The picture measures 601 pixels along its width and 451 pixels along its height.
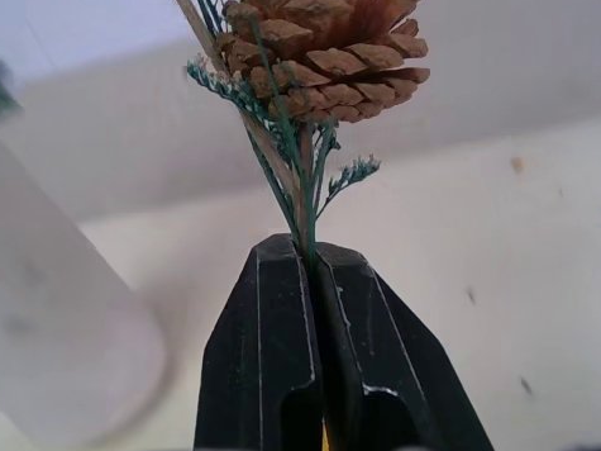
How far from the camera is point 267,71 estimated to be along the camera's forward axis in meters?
0.092

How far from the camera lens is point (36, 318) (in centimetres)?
21.0

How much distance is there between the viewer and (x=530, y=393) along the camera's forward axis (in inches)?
9.13

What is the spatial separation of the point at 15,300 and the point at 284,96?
0.548 feet

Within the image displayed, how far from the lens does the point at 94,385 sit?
24.1 centimetres

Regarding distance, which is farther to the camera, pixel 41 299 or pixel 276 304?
pixel 41 299

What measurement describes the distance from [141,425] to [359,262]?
0.709ft

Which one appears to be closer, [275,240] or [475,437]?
[475,437]

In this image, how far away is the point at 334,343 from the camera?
0.069 meters

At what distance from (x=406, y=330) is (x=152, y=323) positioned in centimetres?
20.9

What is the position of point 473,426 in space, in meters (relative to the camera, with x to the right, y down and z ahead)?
(0.021, 0.024, 0.062)

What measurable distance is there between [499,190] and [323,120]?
274mm

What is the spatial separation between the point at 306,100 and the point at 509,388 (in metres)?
0.196

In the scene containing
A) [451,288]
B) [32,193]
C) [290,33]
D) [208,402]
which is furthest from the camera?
[451,288]

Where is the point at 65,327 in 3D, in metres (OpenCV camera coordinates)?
(-0.107, 0.046, 0.220)

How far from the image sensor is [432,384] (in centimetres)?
6.4

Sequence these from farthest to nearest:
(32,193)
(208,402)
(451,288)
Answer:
(451,288) > (32,193) > (208,402)

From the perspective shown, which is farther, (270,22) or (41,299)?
(41,299)

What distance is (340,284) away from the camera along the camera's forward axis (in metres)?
0.077

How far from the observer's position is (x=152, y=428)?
0.825ft

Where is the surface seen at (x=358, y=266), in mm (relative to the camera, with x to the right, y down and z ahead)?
(9, 7, 83)

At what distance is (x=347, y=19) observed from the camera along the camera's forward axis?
93 mm
